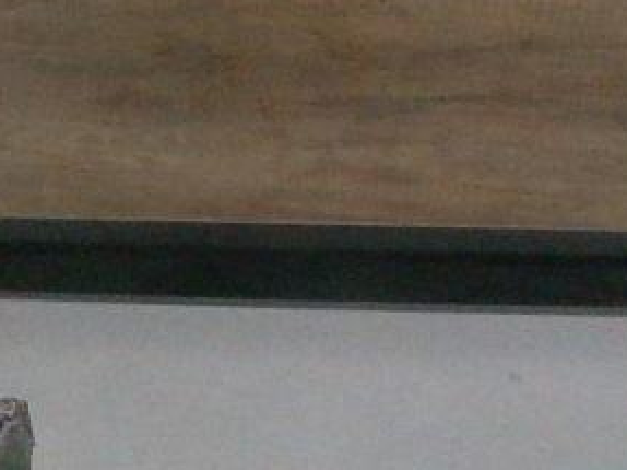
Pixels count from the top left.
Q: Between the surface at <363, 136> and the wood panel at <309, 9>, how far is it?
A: 14.0 centimeters
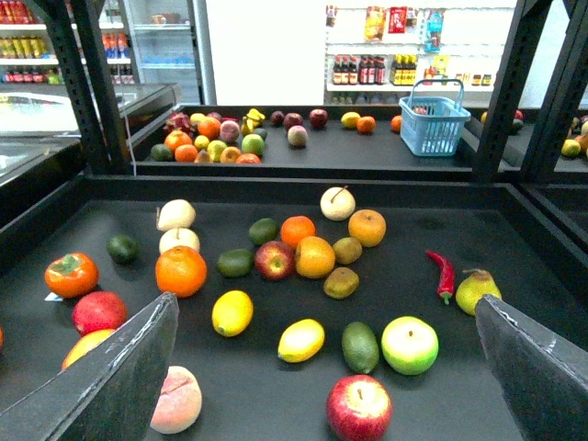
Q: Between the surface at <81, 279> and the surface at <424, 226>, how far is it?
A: 77.6 centimeters
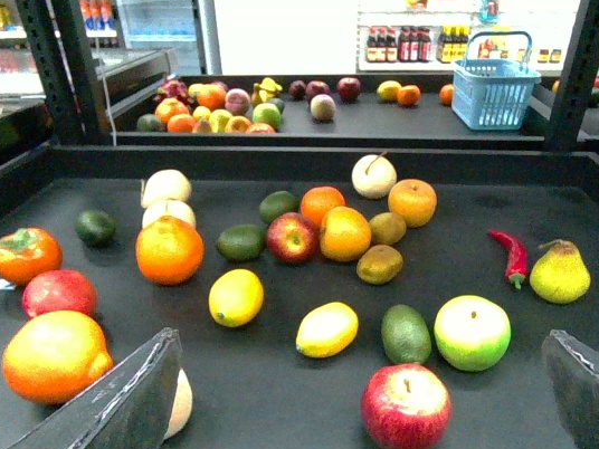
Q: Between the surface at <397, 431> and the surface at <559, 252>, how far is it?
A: 40.0 centimeters
